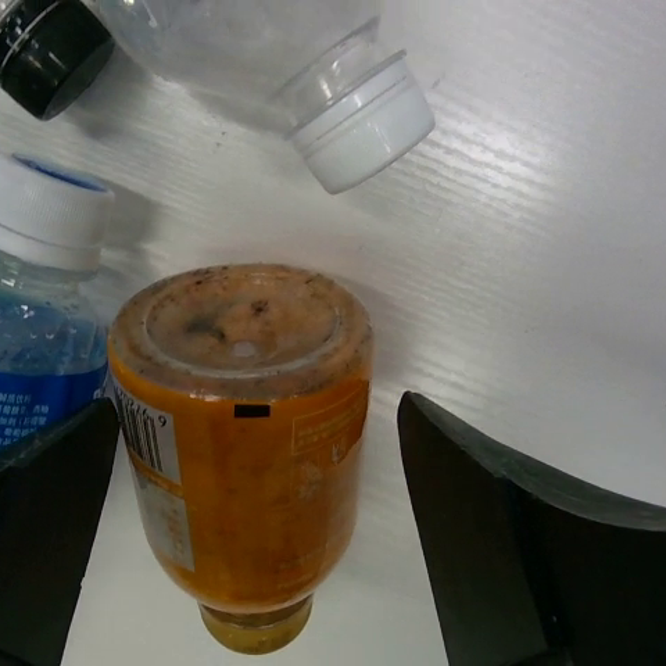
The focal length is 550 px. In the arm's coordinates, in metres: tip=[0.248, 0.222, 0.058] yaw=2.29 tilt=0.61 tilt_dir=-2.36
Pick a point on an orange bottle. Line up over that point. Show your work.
Orange bottle: at (243, 418)
Going straight down, the gripper lands at: (256, 407)
Gap right in the picture ≈ 0.001 m
Gap up in the picture ≈ 0.015 m
Picture right, in the arm's axes = (cos(yaw), sin(yaw)) = (cos(2.29), sin(2.29)) = (-0.659, 0.752)
Picture up, in the arm's axes = (-sin(yaw), cos(yaw)) = (-0.752, -0.659)
Move = gap right · picture right + gap up · picture up = 0.001 · (-0.659, 0.752) + 0.015 · (-0.752, -0.659) = (-0.012, -0.009) m
Target = tip + move = (0.248, 0.222) + (-0.012, -0.009) = (0.236, 0.213) m
Length of the move = √((-0.012)² + (-0.009)²) = 0.015 m
Already lined up (within 0.02 m)? 0.015 < 0.02, so yes
